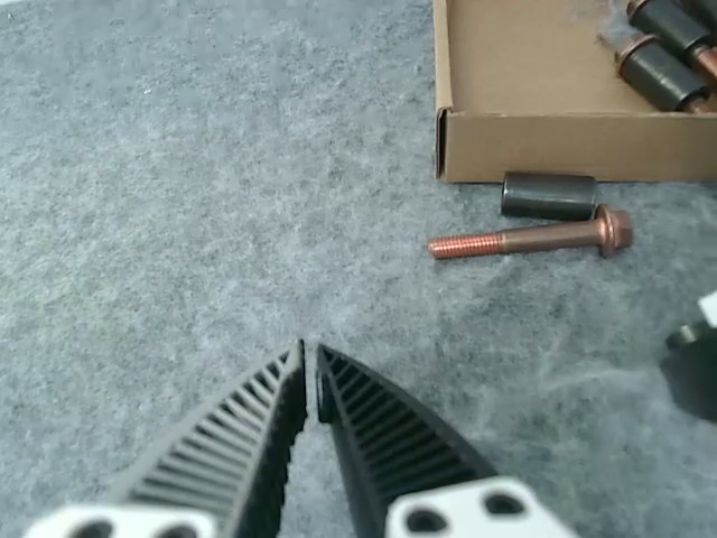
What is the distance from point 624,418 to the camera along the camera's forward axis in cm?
16.7

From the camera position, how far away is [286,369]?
115 millimetres

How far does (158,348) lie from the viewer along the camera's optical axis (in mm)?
204

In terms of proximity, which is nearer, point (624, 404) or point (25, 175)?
point (624, 404)

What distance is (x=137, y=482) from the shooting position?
82 mm

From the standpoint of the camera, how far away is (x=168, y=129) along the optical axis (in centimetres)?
25.4

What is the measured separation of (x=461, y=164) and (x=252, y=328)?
109 mm

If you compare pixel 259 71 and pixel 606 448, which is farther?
pixel 259 71

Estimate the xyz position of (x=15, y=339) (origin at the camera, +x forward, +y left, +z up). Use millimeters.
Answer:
(215, 146, -28)

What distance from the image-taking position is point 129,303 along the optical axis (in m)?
0.21

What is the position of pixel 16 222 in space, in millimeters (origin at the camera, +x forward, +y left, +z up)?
(240, 162, 24)

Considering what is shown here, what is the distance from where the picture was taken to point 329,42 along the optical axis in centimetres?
27.0

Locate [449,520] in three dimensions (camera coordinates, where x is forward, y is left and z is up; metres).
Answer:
(0.071, -0.013, -0.035)

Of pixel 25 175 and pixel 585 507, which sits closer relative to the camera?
pixel 585 507

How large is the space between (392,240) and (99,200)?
0.469ft

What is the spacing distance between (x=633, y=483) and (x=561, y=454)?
0.02m

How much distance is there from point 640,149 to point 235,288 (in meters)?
0.17

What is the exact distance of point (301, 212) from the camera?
0.729ft

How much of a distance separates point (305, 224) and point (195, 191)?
0.189 feet

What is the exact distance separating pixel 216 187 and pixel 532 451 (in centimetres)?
17.1

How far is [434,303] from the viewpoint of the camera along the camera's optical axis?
0.639 ft
